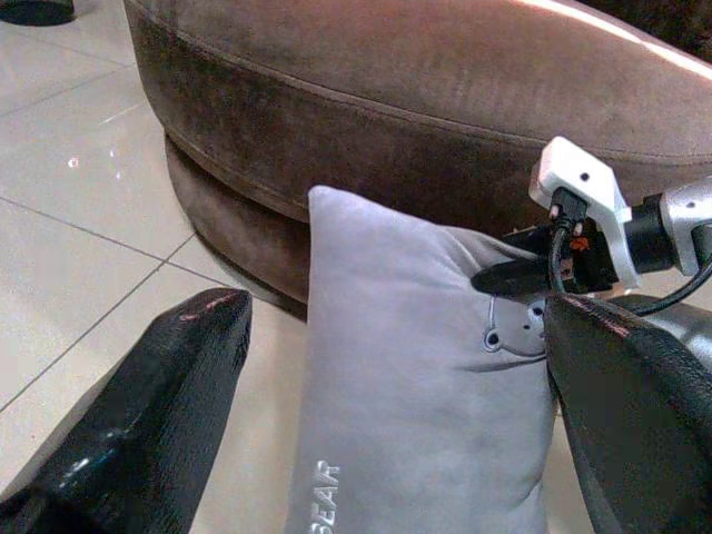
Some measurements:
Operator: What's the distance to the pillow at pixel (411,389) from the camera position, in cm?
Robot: The camera is 31.9 cm from the pillow at pixel (411,389).
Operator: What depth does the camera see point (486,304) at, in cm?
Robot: 32.7 cm or so.
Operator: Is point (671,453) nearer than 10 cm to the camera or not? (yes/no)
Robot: yes
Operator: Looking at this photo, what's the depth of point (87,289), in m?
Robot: About 0.639 m from the camera.
